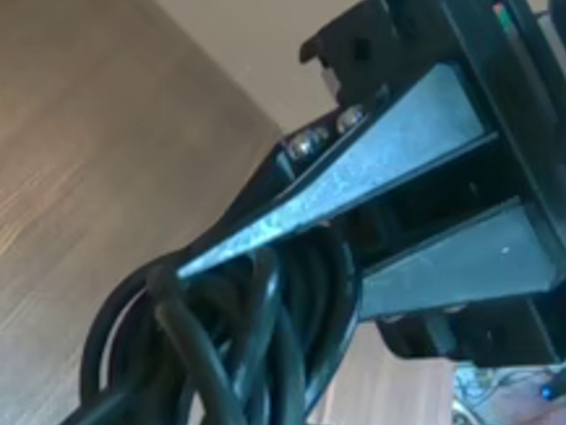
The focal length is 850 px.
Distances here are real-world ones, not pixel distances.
Input: What is the distance between the spot at (564, 61) and the spot at (376, 204), measured point to point?
Output: My estimate is 5.6cm.
Input: Depth check: is the spot at (212, 345) in front of the spot at (168, 110) from the camera's point of view? Return a boolean.
Output: True
Input: how far is it the spot at (168, 110) to the spot at (66, 61)
Output: ~11.1cm
Input: The spot at (423, 173) — depth?
Output: It's about 19.5cm away.
Input: Need depth of the spot at (512, 269) from the camera.
Output: Depth: 19.7cm.
Input: Find the depth of the spot at (376, 204).
Output: Approximately 20.1cm.
